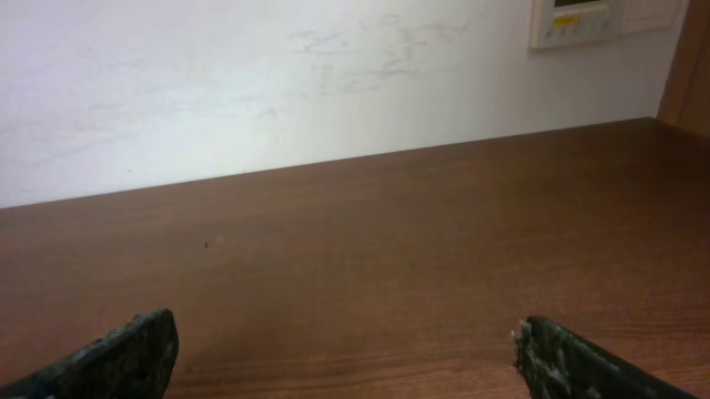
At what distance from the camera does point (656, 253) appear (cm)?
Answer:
33.9 cm
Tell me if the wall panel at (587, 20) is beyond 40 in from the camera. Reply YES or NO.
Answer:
NO
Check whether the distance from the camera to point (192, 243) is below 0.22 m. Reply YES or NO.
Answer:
NO
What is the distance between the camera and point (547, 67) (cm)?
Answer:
57.1 cm
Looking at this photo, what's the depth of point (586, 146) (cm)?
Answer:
55.3 cm
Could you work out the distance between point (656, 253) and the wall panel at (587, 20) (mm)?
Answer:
376 mm
